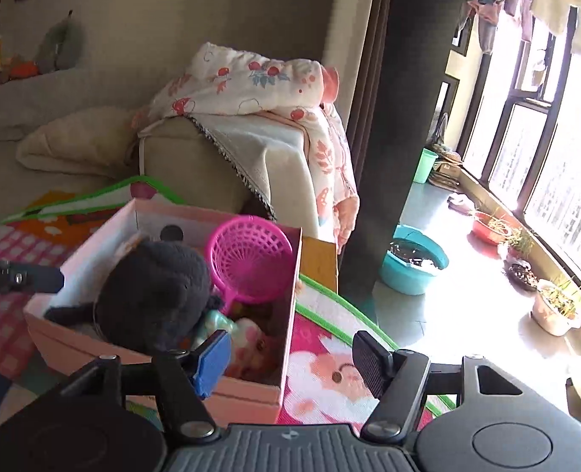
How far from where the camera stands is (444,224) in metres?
2.094

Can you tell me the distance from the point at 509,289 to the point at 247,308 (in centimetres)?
180.9

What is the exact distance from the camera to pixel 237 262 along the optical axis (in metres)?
0.294

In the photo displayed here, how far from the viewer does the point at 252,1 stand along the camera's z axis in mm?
976

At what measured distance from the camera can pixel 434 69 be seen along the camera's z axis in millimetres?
800

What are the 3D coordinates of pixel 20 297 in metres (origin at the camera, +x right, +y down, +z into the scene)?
(-0.297, 0.060, 0.248)

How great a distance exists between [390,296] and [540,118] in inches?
84.89

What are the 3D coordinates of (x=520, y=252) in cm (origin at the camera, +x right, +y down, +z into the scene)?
(156.7, 7.8, 173.4)

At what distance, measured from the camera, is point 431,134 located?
3.159 m

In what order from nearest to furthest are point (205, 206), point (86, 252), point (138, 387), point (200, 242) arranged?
1. point (138, 387)
2. point (86, 252)
3. point (200, 242)
4. point (205, 206)

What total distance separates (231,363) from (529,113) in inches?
118.82

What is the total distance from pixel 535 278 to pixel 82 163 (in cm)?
231.2

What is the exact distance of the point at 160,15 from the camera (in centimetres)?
99.7

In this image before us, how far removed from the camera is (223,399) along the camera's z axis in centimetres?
17.3

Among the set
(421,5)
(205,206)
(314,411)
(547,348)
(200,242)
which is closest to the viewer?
(314,411)

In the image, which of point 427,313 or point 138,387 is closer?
point 138,387

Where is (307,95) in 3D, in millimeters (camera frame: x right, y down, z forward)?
(26, -222, 464)

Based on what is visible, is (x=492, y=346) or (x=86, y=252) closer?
(x=86, y=252)

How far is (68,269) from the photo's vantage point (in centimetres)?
22.1

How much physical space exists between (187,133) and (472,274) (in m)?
1.671

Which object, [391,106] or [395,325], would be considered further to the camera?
[395,325]

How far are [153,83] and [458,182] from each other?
3041 millimetres

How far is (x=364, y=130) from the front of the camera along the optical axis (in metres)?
0.781
